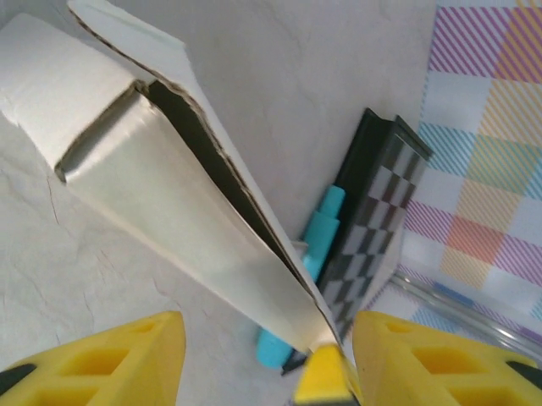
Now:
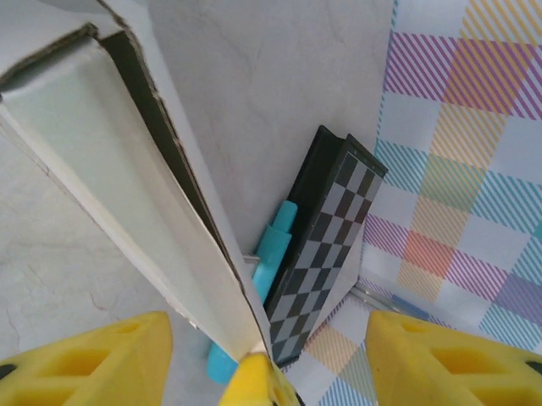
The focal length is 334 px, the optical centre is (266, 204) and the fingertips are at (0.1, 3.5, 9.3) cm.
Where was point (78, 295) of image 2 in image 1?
[143, 280]
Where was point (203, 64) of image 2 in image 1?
[258, 48]
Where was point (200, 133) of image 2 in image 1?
[253, 118]
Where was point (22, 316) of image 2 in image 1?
[96, 299]
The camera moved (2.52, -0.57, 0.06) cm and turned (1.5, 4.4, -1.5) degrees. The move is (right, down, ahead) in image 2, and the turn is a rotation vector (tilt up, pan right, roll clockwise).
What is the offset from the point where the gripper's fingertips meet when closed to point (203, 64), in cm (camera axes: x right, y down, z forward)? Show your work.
Same point in image 1: (258, 48)
Lens distortion: small
With the camera's turn undone = (258, 48) rotated by (-1.5, -4.4, 1.5) degrees = (236, 57)
Disparity in x = 236 - 203 = 33 px
Pixels from centre = 236 - 266 = -30 px
Depth = (focal length · move right - pixels from centre · move ahead) / disparity = (334 · 2.52 - (-30) · 0.06) / 33 = (841.68 - (-1.8)) / 33 = 843.48 / 33 = 25.6 cm
Right of the camera = (x - centre x) · depth / focal length = (203 - 266) · 25.6 / 334 = -4.8 cm
Down from the camera = (y - centre y) · depth / focal length = (64 - 204) · 25.6 / 334 = -10.7 cm
Offset = (right, down, depth) - fingertips = (-4.8, -10.7, 25.6) - (0.1, 3.5, 9.3) = (-4.9, -14.2, 16.3) cm
Between the fingers? no
